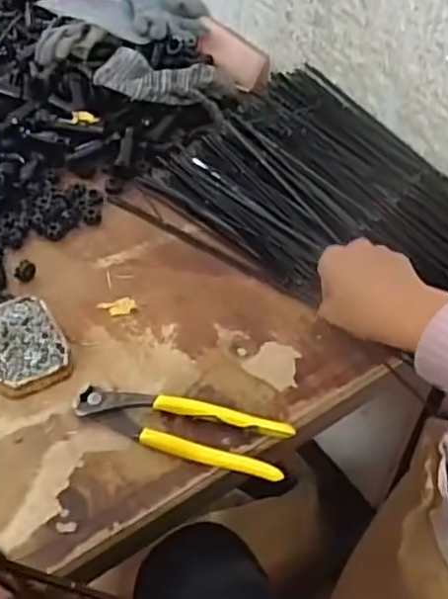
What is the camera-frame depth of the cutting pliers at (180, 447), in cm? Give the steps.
Edge pixels: (84, 388), (288, 437)
True size across the line of sight ≈ 15.9 cm
Size in the image = √((288 - 84)² + (437 - 388)²) = 210 px
Focal length ≈ 640 px
Distance from the camera = focal length × true size / size in the image = 640 × 15.9 / 210 = 48.5 cm
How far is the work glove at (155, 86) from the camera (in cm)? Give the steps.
Edge pixels: (99, 67), (236, 97)
True size across the line of sight ≈ 16.3 cm
Size in the image = √((236 - 99)² + (97 - 67)²) = 140 px
Distance from the camera = focal length × true size / size in the image = 640 × 16.3 / 140 = 74.5 cm
